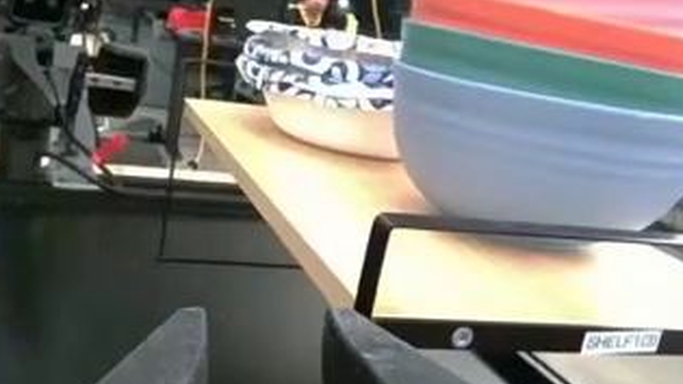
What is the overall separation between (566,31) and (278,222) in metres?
0.138

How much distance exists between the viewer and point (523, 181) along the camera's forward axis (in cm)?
30.6

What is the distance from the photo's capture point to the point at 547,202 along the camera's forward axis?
310 mm

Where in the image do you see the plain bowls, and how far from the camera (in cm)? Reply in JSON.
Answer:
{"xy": [588, 90], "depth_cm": 28.7}

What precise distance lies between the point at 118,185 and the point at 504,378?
0.454 m

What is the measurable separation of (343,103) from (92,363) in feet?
0.744

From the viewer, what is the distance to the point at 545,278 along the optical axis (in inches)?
11.08

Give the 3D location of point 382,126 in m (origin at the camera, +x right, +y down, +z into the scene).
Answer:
(0.023, -0.039, 0.442)

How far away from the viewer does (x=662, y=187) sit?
0.311 meters

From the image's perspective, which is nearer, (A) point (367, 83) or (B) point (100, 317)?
(A) point (367, 83)

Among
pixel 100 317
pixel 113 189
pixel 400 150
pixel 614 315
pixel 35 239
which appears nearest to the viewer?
pixel 614 315

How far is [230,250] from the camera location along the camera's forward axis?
2.233ft

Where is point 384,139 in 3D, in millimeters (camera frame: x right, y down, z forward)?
(25, -32, 450)

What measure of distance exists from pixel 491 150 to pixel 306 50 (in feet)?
0.569

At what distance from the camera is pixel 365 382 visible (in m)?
0.086

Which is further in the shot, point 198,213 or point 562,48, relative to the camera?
point 198,213

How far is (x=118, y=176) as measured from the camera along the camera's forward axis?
786mm

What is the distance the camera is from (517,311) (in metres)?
0.246
